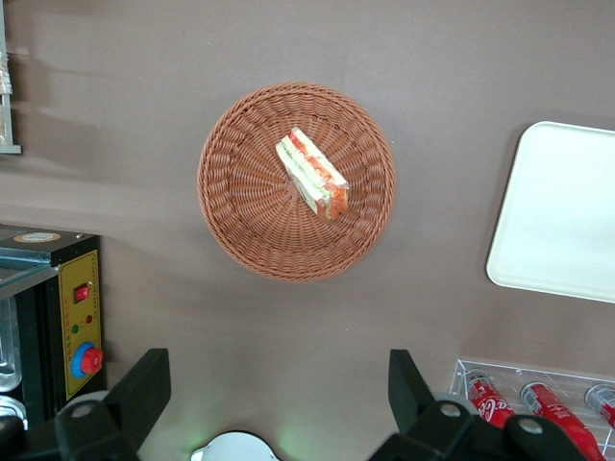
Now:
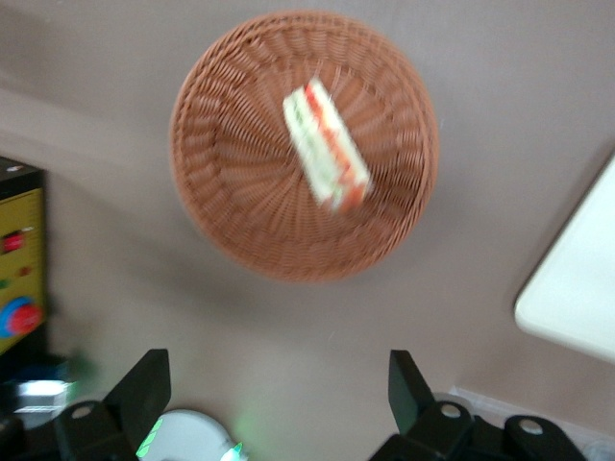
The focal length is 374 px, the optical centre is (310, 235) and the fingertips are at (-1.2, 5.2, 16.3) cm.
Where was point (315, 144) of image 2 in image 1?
[304, 167]
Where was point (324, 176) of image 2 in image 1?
[315, 185]
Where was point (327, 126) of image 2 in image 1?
[310, 154]
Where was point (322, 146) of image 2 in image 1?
[309, 167]
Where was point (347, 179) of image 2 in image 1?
[331, 184]
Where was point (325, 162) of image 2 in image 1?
[313, 177]
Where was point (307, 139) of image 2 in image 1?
[298, 165]
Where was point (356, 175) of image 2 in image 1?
[337, 180]
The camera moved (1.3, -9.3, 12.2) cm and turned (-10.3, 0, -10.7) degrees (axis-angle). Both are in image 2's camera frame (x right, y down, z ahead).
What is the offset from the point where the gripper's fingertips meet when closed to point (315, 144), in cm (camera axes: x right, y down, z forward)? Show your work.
In image 1: (304, 167)
Lens distortion: small
Without the rotation = (304, 167) rotated by (10.3, 0, 10.7) degrees = (324, 95)
Disparity in y = 95 − 144 = -49 px
Pixels from centre = 95 − 235 = -140 px
Depth = (focal length × move down − pixels from centre × move ahead) ÷ disparity = (374 × (-9.3) − (-140) × 12.2) ÷ (-49) = (-3478.2 − (-1708)) ÷ (-49) = -1770.2 ÷ (-49) = 36.1 cm
Right of the camera = (x − centre x) × depth ÷ focal length = (315 − 310) × 36.1 ÷ 374 = 0.5 cm
Down from the camera = (y − centre y) × depth ÷ focal length = (144 − 235) × 36.1 ÷ 374 = -8.8 cm
Offset = (right, down, depth) − fingertips = (0.5, -8.8, 36.1) − (-1.2, 5.2, 16.3) = (1.7, -14.0, 19.8) cm
Between the fingers? no
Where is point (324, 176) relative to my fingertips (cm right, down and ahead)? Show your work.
In image 1: (315, 185)
Lens distortion: small
Without the rotation = (315, 185) rotated by (10.3, 0, 10.7) degrees = (331, 116)
Disparity in y = 116 − 176 = -60 px
Pixels from centre = 116 − 235 = -119 px
Depth = (focal length × move down − pixels from centre × move ahead) ÷ disparity = (374 × (-9.3) − (-119) × 12.2) ÷ (-60) = (-3478.2 − (-1451.8)) ÷ (-60) = -2026.4 ÷ (-60) = 33.8 cm
Right of the camera = (x − centre x) × depth ÷ focal length = (324 − 310) × 33.8 ÷ 374 = 1.3 cm
Down from the camera = (y − centre y) × depth ÷ focal length = (176 − 235) × 33.8 ÷ 374 = -5.3 cm
Offset = (right, down, depth) − fingertips = (1.3, -5.3, 33.8) − (-1.2, 5.2, 16.3) = (2.5, -10.5, 17.5) cm
Between the fingers? no
